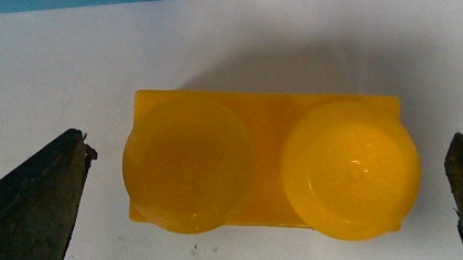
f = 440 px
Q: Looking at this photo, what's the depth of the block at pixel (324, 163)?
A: 84 millimetres.
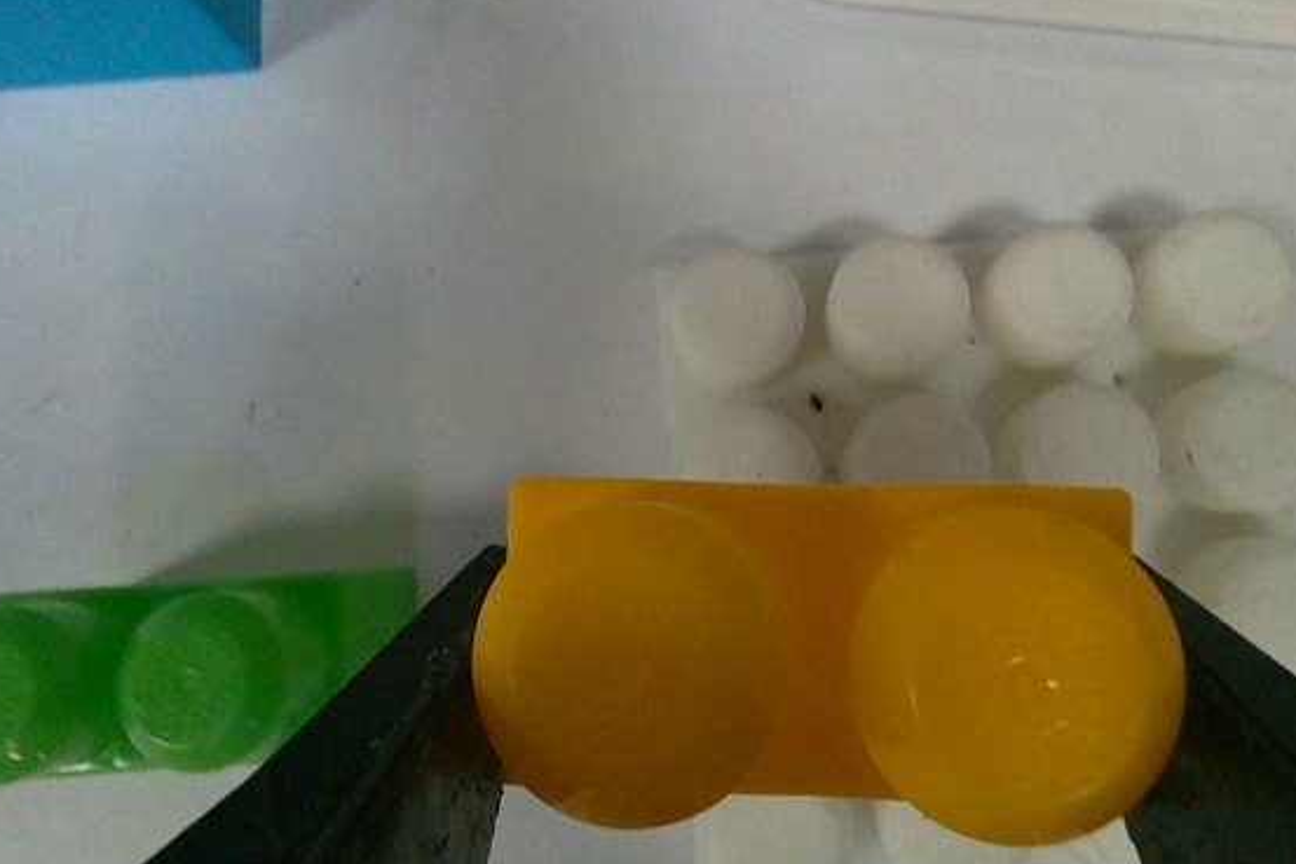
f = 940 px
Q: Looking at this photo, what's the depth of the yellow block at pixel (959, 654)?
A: 75 millimetres.
